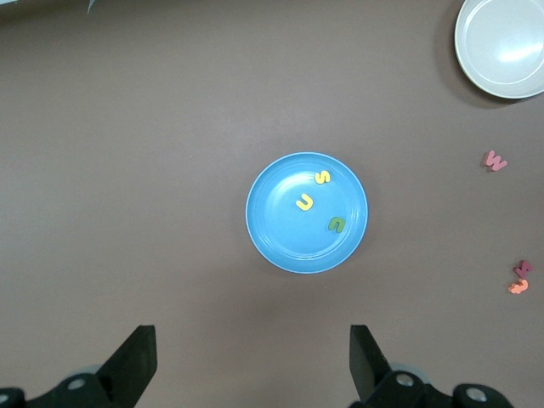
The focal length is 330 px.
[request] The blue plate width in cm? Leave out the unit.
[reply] 19.6
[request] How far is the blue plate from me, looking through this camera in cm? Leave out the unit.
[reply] 55.0
